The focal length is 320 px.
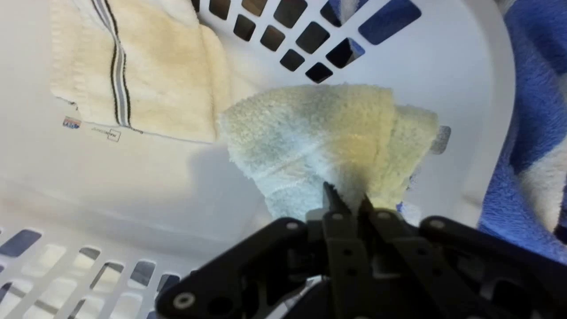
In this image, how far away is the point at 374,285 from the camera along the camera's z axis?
84mm

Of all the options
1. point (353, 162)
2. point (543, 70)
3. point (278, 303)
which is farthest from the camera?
point (543, 70)

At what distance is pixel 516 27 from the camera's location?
208mm

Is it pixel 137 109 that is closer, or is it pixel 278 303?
pixel 278 303

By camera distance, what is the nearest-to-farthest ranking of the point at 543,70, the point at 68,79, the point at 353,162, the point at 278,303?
the point at 278,303 < the point at 353,162 < the point at 543,70 < the point at 68,79

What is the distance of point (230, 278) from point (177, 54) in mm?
329

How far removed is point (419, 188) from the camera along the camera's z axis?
0.25 metres

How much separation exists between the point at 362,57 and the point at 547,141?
0.522 ft

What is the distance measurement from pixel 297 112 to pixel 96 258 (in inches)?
12.84

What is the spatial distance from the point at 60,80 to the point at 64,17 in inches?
2.74

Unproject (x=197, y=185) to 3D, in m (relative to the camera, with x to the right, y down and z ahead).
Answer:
(-0.114, 0.030, 0.418)

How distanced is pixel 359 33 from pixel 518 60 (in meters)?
0.12

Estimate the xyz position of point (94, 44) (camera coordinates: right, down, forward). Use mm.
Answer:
(-209, -128, 354)

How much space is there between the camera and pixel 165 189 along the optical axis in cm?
41.0

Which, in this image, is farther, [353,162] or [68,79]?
[68,79]

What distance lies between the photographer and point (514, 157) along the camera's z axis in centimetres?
23.4

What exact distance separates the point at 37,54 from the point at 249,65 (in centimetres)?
23.5

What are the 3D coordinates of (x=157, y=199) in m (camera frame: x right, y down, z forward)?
(-0.161, 0.047, 0.410)

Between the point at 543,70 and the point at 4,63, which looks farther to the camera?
the point at 4,63

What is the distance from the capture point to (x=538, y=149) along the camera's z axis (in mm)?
224

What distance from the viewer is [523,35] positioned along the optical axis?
208 mm

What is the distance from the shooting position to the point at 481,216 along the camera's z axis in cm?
23.4

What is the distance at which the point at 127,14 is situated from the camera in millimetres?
336
